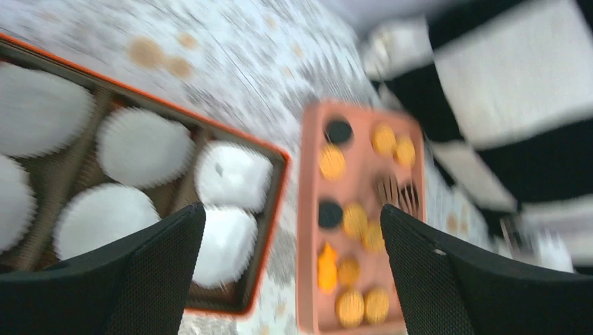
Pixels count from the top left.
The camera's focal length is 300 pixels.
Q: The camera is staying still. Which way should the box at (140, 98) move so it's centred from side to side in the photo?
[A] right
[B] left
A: [A]
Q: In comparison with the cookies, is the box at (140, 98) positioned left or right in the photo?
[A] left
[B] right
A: [A]
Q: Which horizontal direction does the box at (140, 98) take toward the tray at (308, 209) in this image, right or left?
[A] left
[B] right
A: [B]
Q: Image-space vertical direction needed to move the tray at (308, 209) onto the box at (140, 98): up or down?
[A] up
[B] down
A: [A]
